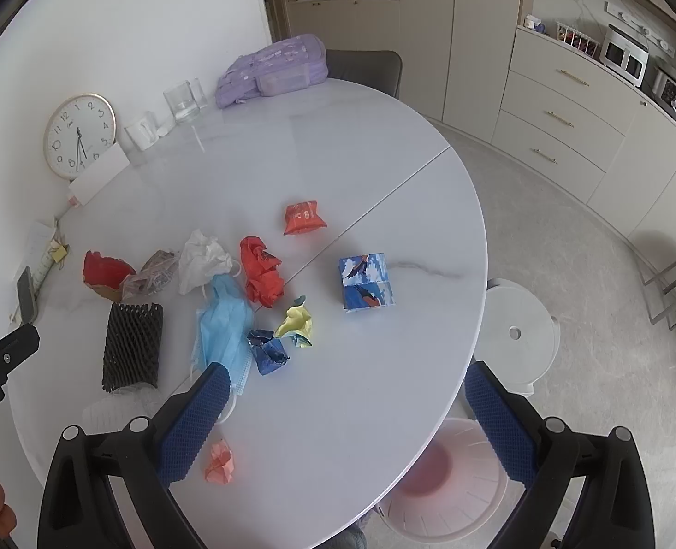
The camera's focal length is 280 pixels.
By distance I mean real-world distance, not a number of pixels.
need distance point <575, 257> to point <369, 236>
A rough figure will do.
147 cm.

How much extra depth does point <151, 296> have over point <245, 443>? A rough figure will do.
11 cm.

Can you measure point <245, 443> to point <537, 183>? A rough figure will do.
199 cm.

